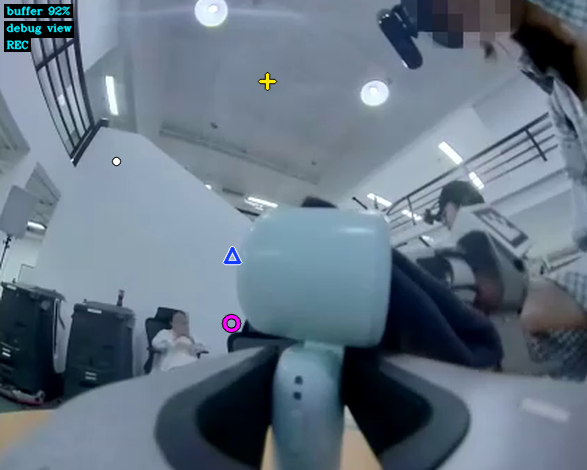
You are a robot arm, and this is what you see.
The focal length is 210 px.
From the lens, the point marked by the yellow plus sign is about 3.75m away.
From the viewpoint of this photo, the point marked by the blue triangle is 2.73m away.
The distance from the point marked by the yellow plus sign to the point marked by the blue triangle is 3.57m.
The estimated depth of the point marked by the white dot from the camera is 2.27m.
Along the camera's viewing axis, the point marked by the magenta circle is 2.39m out.
